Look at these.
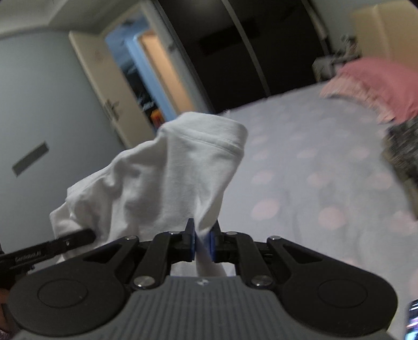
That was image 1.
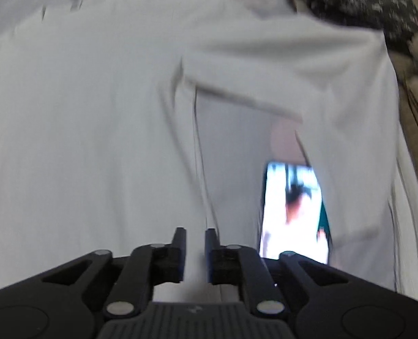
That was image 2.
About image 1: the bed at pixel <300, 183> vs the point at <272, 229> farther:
the bed at pixel <300, 183>
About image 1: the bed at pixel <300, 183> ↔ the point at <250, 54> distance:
214 centimetres
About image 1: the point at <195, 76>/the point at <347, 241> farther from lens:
the point at <195, 76>
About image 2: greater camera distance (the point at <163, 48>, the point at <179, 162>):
the point at <163, 48>
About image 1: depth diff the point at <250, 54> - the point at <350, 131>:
149 centimetres
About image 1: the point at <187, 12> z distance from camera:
183 centimetres
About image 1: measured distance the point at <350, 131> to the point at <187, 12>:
230 centimetres
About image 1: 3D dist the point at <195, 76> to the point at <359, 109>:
211 centimetres
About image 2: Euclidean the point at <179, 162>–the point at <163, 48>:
15 centimetres
